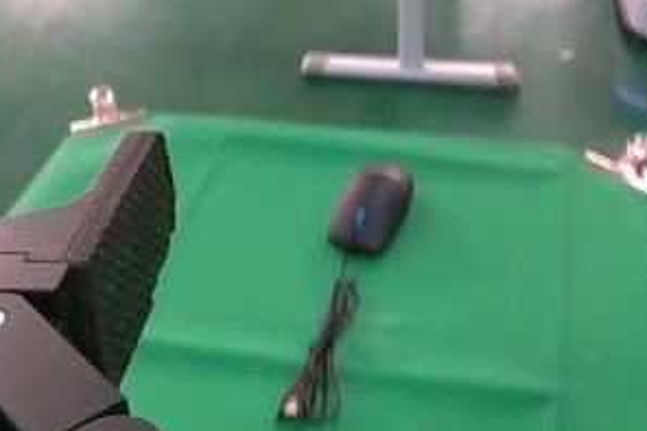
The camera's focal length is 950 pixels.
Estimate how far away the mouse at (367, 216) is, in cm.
87.2
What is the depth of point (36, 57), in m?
2.44
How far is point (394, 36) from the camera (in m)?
2.56
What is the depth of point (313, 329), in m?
0.75
